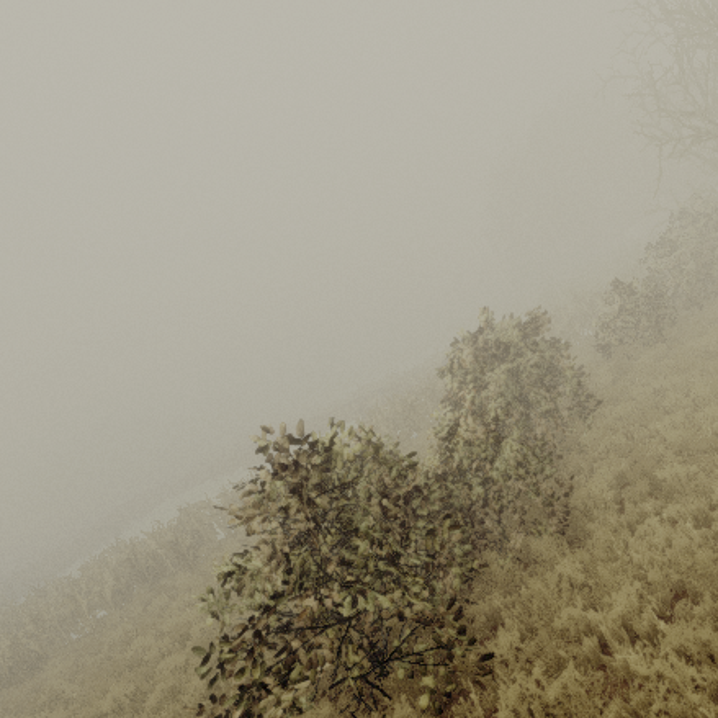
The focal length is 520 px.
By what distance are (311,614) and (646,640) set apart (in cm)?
362

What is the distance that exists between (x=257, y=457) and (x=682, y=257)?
33.0 meters

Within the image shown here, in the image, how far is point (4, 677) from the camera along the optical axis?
1556 centimetres

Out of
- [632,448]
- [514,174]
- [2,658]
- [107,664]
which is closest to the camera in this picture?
[632,448]

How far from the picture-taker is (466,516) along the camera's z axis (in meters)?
8.18

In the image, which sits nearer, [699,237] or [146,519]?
[699,237]

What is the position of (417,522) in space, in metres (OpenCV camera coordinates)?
(0.84, 2.31, 7.11)

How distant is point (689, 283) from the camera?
1621 cm

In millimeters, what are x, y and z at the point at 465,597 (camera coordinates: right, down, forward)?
(1549, 3468, 7250)

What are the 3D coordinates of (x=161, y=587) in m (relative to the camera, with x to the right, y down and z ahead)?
(-6.34, 7.48, 16.87)

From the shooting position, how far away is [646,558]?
6059mm

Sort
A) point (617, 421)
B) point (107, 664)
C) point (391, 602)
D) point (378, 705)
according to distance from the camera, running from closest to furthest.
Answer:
point (391, 602) → point (378, 705) → point (617, 421) → point (107, 664)

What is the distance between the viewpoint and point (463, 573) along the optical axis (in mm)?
7098

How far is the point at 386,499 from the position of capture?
19.9 ft

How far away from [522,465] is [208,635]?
799cm

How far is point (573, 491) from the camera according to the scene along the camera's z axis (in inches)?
323

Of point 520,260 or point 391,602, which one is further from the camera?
point 520,260

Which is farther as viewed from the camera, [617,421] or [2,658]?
[2,658]

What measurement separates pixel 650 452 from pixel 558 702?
5524 mm

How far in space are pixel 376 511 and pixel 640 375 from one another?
31.9ft
